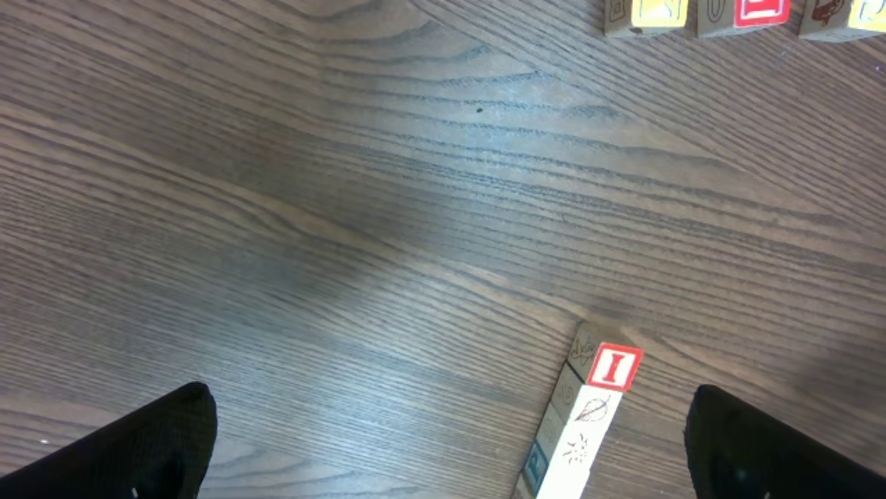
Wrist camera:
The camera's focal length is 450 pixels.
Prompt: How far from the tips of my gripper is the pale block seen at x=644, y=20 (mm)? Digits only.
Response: 221

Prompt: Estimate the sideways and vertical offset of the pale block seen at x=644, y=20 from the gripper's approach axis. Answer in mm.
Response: right: 100 and up: 77

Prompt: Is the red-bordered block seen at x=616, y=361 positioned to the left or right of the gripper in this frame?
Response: right

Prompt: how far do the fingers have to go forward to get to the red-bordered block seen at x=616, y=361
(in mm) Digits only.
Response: 147

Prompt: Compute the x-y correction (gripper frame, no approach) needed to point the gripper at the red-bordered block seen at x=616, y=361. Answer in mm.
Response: right: 106 and down: 110

